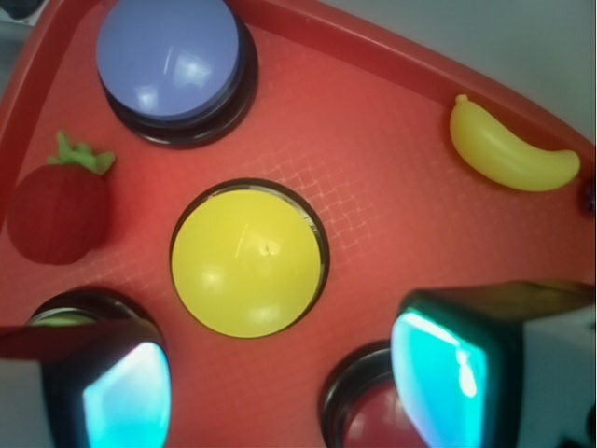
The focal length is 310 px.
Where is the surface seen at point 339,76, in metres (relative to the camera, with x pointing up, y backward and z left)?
(0.089, -0.176, -0.032)

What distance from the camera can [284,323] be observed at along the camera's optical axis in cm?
14.3

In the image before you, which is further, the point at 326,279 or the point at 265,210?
the point at 326,279

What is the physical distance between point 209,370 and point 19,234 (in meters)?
0.122

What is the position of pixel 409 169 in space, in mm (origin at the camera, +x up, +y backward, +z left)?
(35, -178, -73)

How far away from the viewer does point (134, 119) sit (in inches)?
5.99

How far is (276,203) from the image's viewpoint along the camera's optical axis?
142 millimetres

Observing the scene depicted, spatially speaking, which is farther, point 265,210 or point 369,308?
point 369,308

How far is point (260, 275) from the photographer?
0.139 meters

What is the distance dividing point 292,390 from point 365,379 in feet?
0.152

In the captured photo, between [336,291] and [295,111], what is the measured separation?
0.106 metres

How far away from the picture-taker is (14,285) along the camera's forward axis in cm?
17.3

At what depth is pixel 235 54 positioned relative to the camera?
5.62 inches

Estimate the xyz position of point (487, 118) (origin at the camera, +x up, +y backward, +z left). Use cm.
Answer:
(6.1, -16.2, -11.2)

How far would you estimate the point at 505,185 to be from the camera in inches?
6.85

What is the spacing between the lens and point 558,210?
183 millimetres

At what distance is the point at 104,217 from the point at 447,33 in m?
0.226

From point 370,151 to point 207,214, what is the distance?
0.100 metres

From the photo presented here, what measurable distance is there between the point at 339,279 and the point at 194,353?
3.72 inches

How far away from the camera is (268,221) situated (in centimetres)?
14.0
